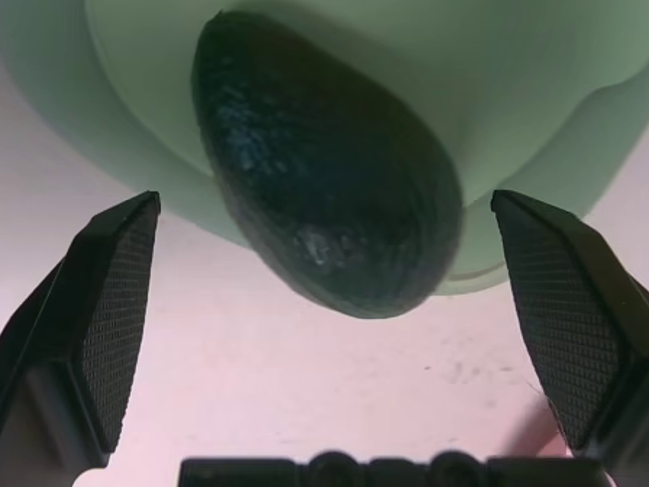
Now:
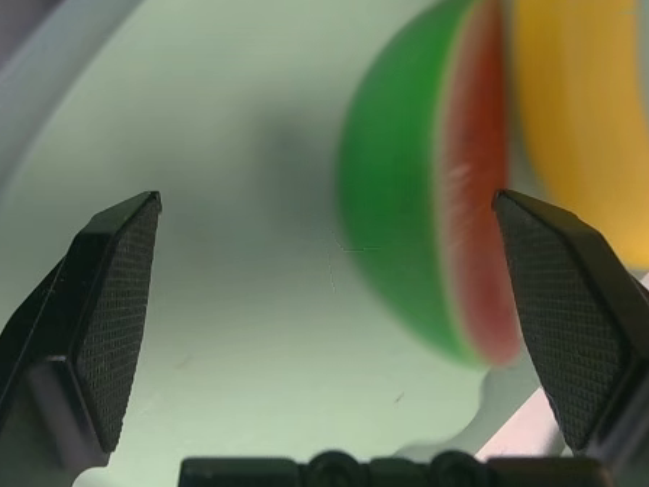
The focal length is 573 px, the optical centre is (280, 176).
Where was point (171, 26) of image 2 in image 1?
out of view
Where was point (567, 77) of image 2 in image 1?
out of view
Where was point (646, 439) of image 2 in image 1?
on the gripper
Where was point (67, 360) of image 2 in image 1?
on the gripper
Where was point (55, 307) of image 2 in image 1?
on the gripper
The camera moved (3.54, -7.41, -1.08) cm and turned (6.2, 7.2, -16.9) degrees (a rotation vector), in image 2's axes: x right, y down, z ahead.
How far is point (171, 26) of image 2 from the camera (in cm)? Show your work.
Same point in image 1: out of view, so can't triangulate
Depth by eye: about 18.6 cm
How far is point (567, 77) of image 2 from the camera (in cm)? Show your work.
Same point in image 1: out of view, so can't triangulate
Depth by eye: about 17.5 cm
